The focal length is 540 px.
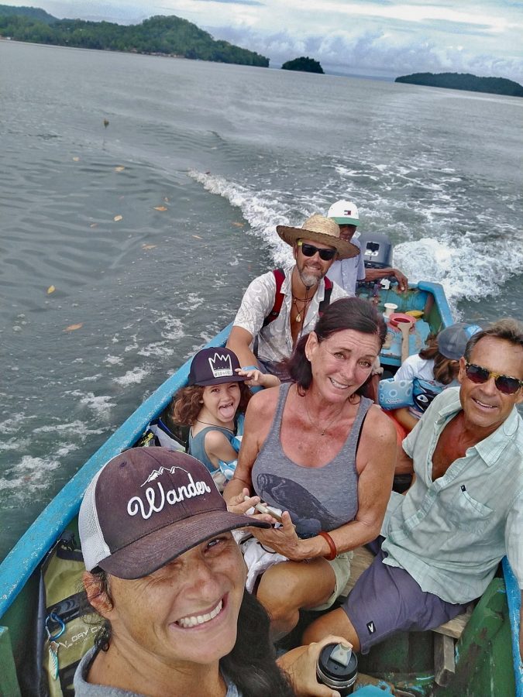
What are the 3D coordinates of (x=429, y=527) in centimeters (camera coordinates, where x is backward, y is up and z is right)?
(-251, -83, 78)

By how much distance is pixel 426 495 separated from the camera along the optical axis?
8.30 feet

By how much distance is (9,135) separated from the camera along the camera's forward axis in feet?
54.1

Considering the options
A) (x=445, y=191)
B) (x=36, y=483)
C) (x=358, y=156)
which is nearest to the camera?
(x=36, y=483)

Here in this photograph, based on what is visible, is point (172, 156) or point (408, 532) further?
point (172, 156)

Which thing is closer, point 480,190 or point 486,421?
point 486,421

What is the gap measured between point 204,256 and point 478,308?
482cm

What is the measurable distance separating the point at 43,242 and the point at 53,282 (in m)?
1.83

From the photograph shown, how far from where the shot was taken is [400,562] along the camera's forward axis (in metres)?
2.58

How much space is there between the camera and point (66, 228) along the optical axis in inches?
408

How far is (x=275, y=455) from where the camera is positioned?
2.36 m

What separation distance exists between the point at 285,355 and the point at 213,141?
1780 cm

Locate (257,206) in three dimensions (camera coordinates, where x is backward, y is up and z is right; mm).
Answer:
(-12562, 3298, -90)

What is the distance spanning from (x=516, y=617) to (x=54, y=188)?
12.7 meters

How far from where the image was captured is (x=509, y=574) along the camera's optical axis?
96.1 inches

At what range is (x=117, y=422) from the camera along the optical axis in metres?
5.45

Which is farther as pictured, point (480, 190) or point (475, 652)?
point (480, 190)

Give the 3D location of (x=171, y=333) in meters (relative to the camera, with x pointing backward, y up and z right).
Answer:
(-7.22, 0.20, -1.20)

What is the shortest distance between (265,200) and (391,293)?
24.6ft

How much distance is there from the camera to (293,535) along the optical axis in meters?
2.14

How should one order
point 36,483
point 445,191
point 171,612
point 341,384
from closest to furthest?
1. point 171,612
2. point 341,384
3. point 36,483
4. point 445,191

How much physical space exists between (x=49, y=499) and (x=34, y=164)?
39.4 feet

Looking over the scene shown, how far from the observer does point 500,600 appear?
2445mm
